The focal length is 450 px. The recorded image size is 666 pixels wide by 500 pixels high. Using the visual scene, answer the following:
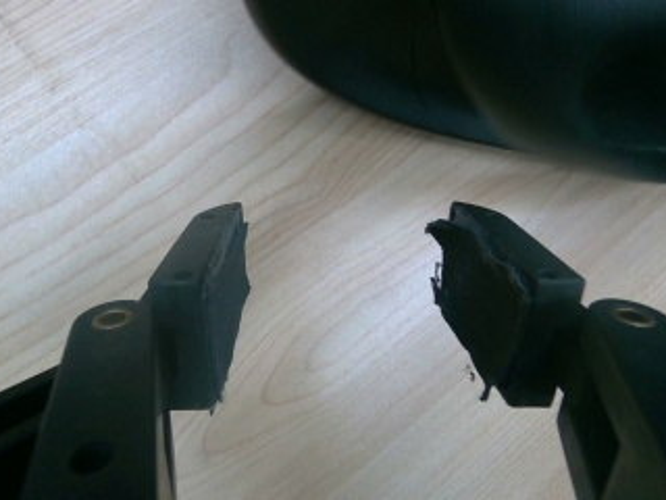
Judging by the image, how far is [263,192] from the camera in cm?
18.5

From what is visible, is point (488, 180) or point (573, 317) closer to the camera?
point (573, 317)

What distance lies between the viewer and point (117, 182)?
0.572 ft

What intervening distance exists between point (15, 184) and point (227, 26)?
0.105 m

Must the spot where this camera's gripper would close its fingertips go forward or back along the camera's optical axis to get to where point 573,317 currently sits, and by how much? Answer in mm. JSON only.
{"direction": "back", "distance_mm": 28}

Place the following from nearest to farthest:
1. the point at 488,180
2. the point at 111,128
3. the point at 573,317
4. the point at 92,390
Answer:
the point at 92,390 < the point at 573,317 < the point at 111,128 < the point at 488,180

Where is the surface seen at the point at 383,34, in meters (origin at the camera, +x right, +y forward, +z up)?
(0.020, 0.175, 0.084)

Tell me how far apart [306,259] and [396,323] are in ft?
0.154

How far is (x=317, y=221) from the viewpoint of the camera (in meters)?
0.189

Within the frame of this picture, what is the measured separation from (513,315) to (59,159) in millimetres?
171

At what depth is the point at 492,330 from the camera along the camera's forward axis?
3.59 inches

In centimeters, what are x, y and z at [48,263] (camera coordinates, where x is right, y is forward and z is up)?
(-10.9, 16.8, -0.5)

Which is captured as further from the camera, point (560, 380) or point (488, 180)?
point (488, 180)

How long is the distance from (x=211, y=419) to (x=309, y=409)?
0.128 feet

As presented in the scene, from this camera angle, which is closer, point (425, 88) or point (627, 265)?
point (425, 88)

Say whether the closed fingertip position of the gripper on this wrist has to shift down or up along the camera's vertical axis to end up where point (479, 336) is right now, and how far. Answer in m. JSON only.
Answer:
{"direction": "down", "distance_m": 0.023}

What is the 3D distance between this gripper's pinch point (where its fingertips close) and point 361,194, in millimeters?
88

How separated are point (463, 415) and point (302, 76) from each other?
160 millimetres

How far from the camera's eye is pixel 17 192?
0.167 meters

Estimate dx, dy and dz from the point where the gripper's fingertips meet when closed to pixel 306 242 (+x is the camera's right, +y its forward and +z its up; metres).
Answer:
(-0.012, 0.079, -0.002)

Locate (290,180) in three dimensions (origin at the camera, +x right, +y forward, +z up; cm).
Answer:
(-1.8, 18.8, 2.9)

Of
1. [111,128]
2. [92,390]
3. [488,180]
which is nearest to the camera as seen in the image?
[92,390]

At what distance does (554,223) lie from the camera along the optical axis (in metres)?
0.210

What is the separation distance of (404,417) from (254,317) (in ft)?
0.248

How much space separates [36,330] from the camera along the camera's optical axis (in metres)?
0.166

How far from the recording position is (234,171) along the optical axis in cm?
18.3

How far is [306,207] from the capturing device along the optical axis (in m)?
0.188
